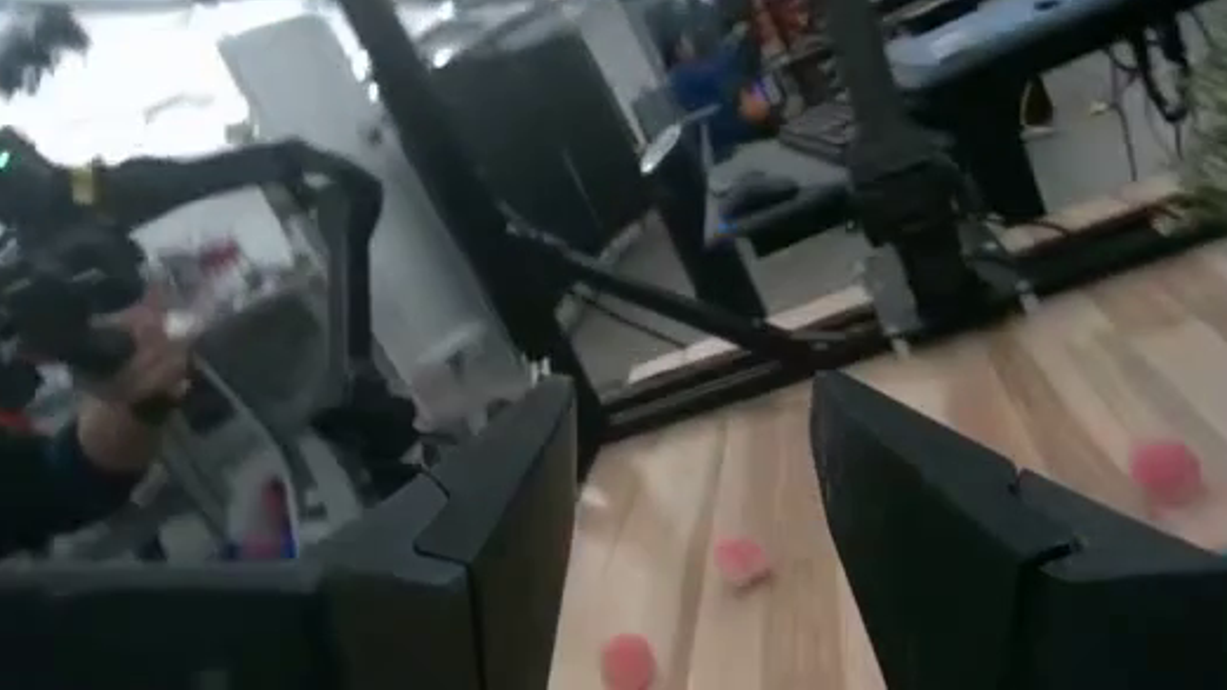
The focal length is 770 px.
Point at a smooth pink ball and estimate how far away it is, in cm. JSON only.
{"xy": [1166, 465], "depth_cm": 38.8}
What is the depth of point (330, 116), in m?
4.197
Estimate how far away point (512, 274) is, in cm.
73.1
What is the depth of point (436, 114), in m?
0.693
